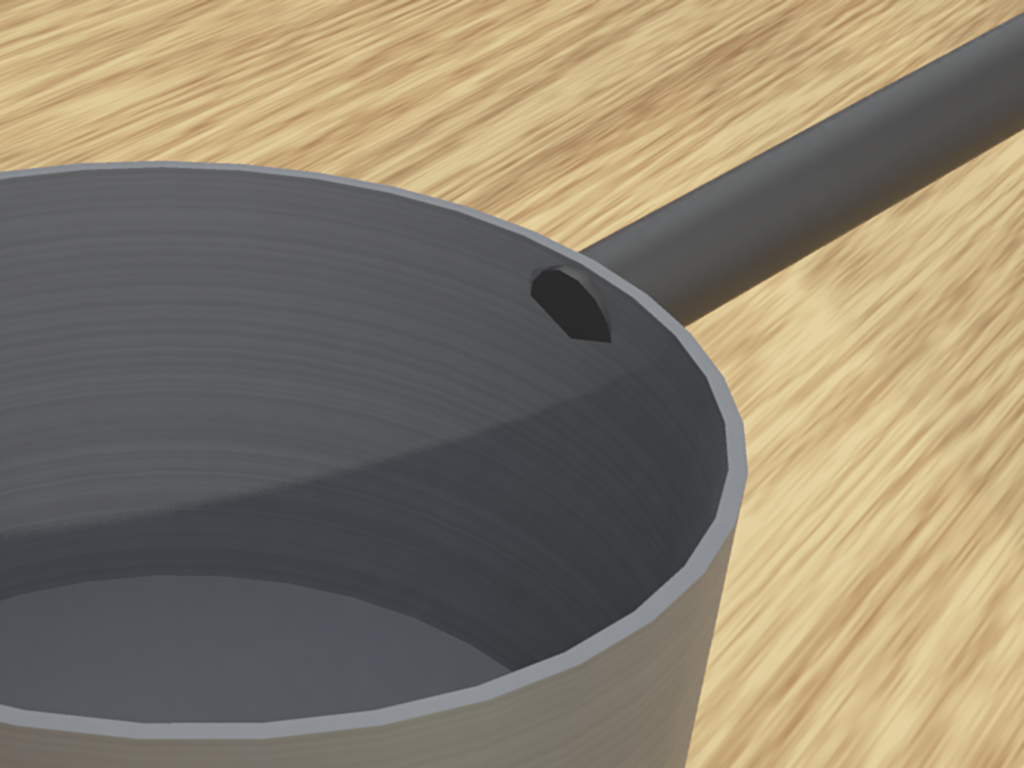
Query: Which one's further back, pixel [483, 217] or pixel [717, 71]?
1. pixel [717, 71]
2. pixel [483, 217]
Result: 1
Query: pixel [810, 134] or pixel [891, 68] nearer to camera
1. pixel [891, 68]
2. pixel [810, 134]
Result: 2
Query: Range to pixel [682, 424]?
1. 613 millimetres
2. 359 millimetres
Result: 2
